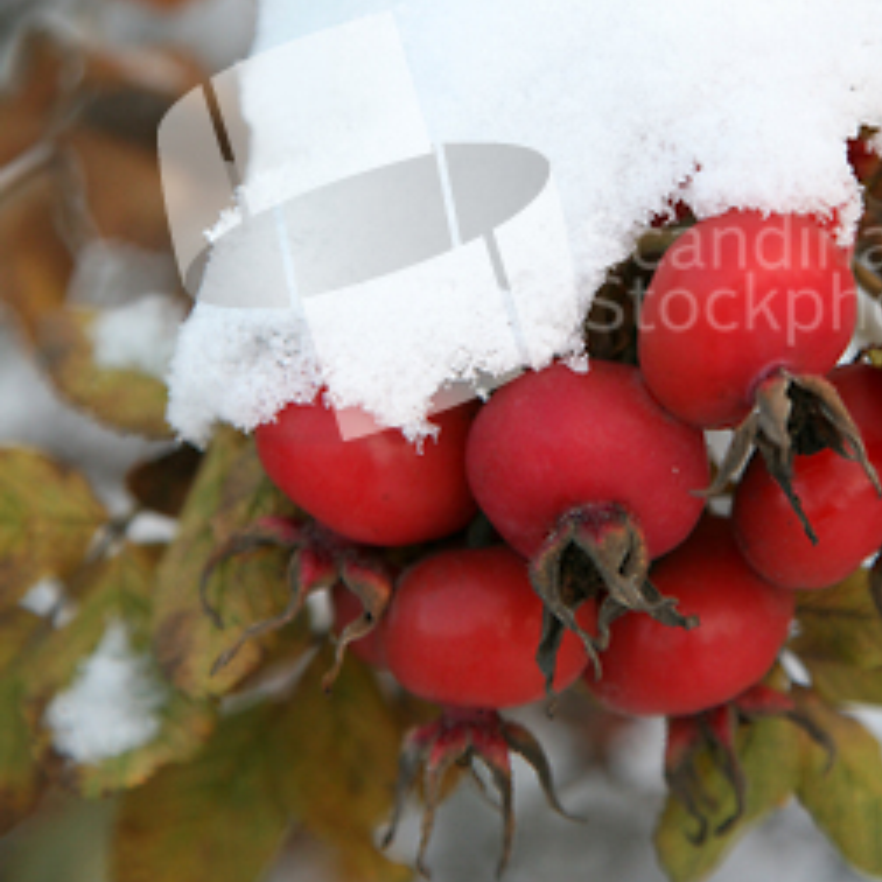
- Before the grasp: does the dogrose berry @ x=470, y=677 fit within a 0.04 m grip aperture?
= Yes
- How long would a straight line from the dogrose berry @ x=470, y=677 to the cluster of red berries @ x=621, y=505 be? In m, please. Digits only.
= 0.024
- What's the distance to the cluster of red berries @ x=621, y=505 from the camera position? In m, please. Digits only.
= 0.128
